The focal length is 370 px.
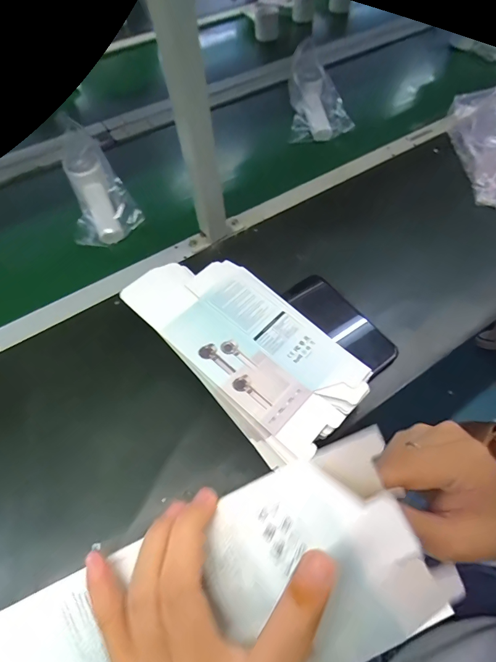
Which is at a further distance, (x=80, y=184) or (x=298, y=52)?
(x=298, y=52)

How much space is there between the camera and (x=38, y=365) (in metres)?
0.442

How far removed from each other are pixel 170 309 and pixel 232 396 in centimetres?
12.3

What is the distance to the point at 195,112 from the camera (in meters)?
0.384

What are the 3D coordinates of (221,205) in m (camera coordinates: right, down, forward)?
(-0.036, -0.166, 0.485)

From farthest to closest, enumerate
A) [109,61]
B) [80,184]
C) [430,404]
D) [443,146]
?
[430,404] → [109,61] → [443,146] → [80,184]

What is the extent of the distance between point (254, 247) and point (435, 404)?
97.7 cm

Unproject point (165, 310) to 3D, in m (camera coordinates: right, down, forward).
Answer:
(-0.091, -0.022, 0.403)

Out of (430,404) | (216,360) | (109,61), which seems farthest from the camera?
(430,404)

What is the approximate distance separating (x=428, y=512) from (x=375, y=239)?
590 millimetres

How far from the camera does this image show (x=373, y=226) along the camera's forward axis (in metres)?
0.678

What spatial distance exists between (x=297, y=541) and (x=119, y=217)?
1.678ft

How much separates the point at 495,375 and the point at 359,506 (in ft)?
3.928

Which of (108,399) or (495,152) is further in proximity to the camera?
(495,152)

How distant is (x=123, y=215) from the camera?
54.6 cm

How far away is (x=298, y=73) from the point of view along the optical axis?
71.6 cm

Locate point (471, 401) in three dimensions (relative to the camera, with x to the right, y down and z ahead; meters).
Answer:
(0.716, 0.225, 1.173)

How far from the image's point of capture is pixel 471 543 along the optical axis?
7.25 inches

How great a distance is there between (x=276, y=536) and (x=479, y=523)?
0.348 feet

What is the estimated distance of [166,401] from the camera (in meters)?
0.457

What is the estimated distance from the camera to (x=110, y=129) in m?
0.723

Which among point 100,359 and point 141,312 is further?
point 100,359

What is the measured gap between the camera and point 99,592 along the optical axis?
6.58 inches
